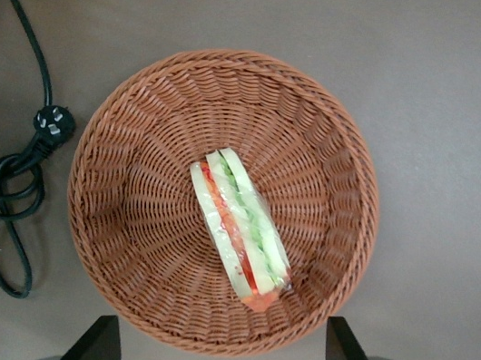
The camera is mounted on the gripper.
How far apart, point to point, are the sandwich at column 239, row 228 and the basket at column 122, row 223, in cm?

15.4 cm

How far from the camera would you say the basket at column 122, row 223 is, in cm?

37.9 cm

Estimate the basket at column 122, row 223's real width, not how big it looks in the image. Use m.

0.288 m

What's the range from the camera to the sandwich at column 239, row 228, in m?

0.293 m

